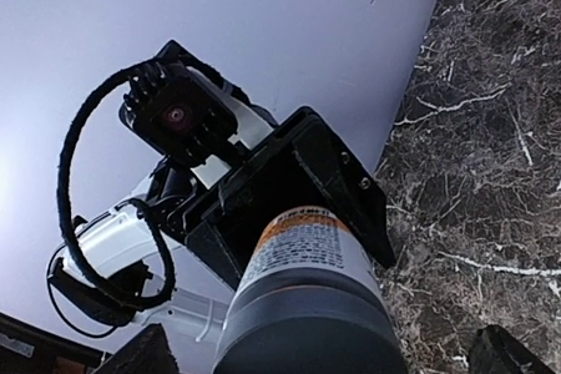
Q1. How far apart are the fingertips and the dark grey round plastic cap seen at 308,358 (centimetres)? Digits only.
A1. 0.4

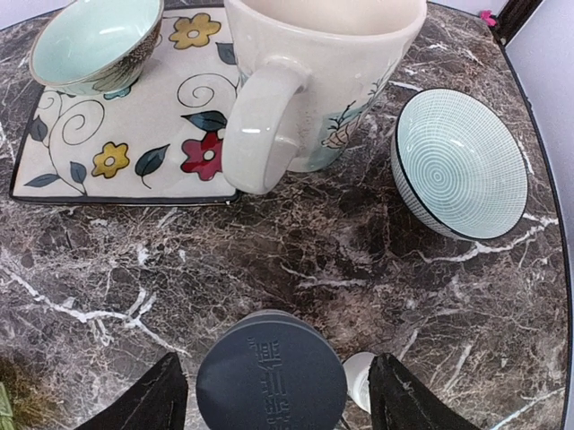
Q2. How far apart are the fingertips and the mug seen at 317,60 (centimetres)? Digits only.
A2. 11.1

